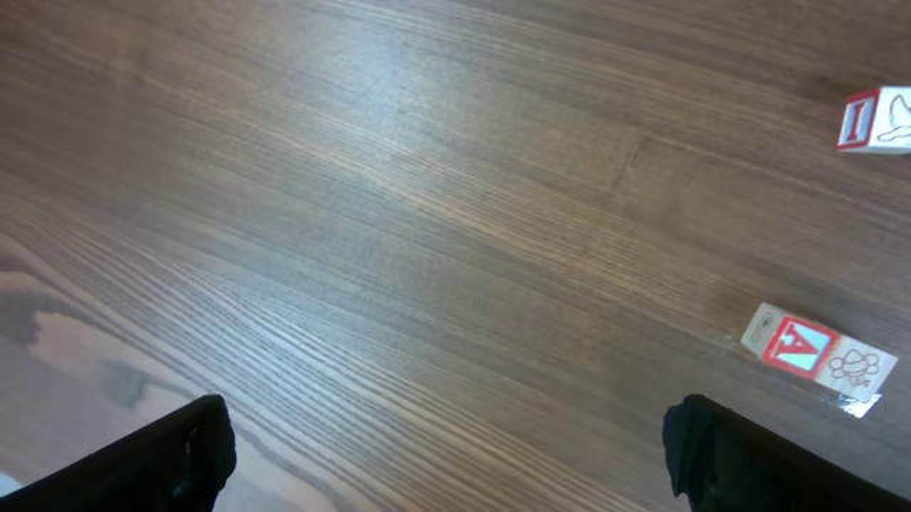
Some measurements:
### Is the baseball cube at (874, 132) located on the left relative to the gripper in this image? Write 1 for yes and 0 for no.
0

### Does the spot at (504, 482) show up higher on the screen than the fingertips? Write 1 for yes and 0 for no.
0

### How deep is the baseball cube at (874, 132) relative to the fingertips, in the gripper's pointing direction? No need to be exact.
approximately 167 mm

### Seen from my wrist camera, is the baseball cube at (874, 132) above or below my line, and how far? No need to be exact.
up by 26 mm

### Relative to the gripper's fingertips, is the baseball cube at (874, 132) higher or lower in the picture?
higher

